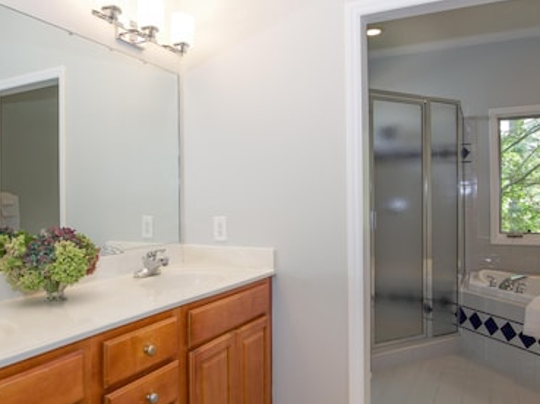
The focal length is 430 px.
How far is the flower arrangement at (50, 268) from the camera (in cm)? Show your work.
Edge pixels: (1, 260), (98, 260)
Physical size ≈ 31.0 cm
Size in pixels = 98 − 1 = 97 px
Depth = focal length × physical size / size in pixels = 430 × 31.0 / 97 = 137.4 cm
